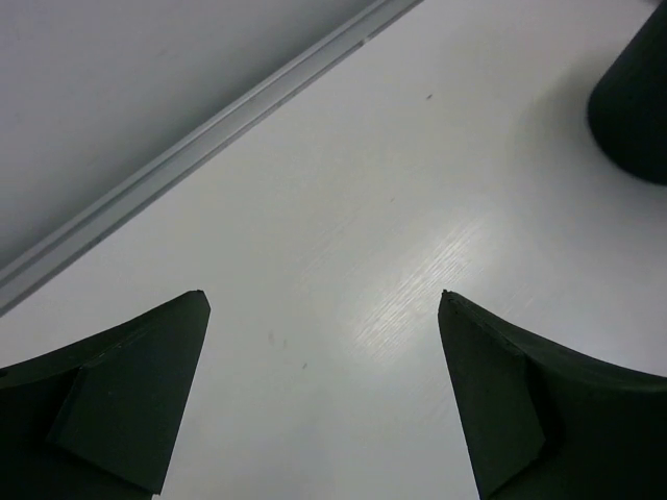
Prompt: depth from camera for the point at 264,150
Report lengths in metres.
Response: Somewhere near 0.516 m.

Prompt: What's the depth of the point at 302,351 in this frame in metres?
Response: 0.438 m from the camera.

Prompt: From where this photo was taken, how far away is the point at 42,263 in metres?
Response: Looks like 0.472 m.

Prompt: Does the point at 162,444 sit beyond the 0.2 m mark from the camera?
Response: no

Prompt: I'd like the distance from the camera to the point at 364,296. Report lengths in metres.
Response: The camera is 0.460 m from the point at 364,296.

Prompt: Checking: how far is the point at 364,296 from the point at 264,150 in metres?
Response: Somewhere around 0.223 m.

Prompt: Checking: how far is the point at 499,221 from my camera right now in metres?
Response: Approximately 0.496 m.

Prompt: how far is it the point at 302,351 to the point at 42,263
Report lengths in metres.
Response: They're about 0.324 m apart.

